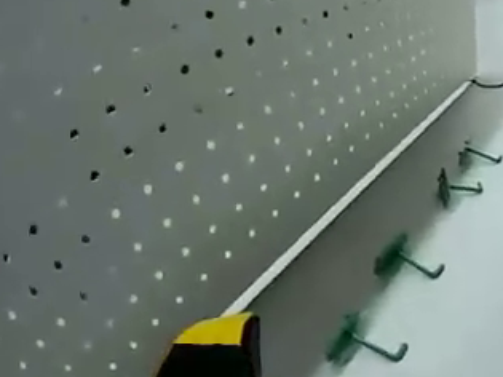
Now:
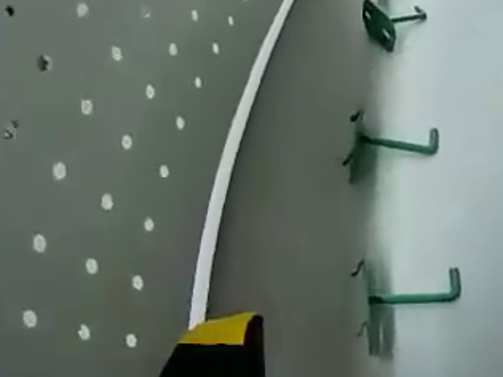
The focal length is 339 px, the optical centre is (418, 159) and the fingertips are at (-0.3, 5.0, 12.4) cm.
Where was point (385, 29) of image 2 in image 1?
[445, 192]
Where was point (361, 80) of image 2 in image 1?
[416, 219]
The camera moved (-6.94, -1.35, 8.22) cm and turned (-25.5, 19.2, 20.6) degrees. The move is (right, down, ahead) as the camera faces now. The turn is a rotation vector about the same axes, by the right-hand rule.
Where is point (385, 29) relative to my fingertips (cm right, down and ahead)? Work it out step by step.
Same point in image 1: (445, 192)
Lens distortion: small
With the camera's turn undone = (445, 192) rotated by (25.5, -19.2, -20.6) degrees = (310, 46)
Shift in x = 310 − 385 = -75 px
Pixels from centre = 310 − 418 = -108 px
Depth = (focal length × move right − pixels from centre × move ahead) / shift = (339 × (-6.94) − (-108) × 8.22) / (-75) = (-2352.66 − (-887.76)) / (-75) = -1464.9 / (-75) = 19.5 cm
Right of the camera ≈ -2.0 cm
Down from the camera ≈ -7.9 cm
Offset = (right, down, depth) − fingertips = (-2.0, -7.9, 19.5) − (-0.3, 5.0, 12.4) = (-1.7, -12.9, 7.1) cm
Between the fingers? no
